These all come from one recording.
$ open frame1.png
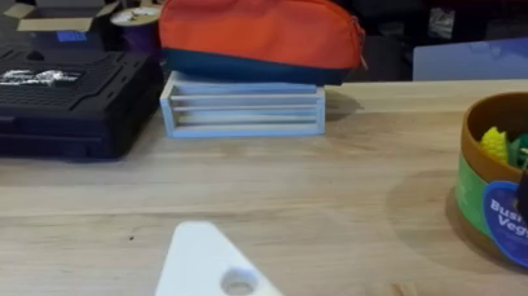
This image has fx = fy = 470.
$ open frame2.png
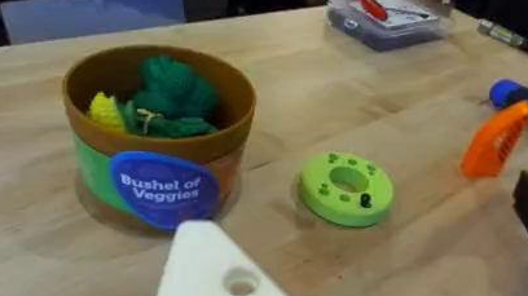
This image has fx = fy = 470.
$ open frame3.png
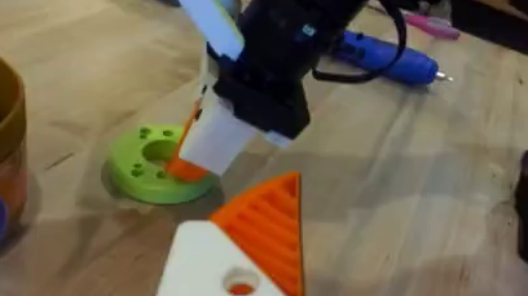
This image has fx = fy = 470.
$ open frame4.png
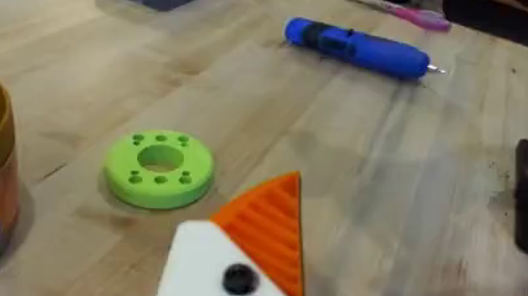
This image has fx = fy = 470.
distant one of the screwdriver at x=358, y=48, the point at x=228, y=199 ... The screwdriver at x=358, y=48.
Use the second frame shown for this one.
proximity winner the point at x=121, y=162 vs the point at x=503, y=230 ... The point at x=121, y=162.
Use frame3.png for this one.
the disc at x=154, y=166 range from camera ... 1.3 ft.
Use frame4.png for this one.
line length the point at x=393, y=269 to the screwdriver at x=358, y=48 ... 1.2 ft.
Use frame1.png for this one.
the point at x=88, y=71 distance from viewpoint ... 1.9 ft.
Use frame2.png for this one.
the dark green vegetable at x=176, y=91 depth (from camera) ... 1.2 ft.
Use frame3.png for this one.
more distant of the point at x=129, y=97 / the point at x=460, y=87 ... The point at x=460, y=87.
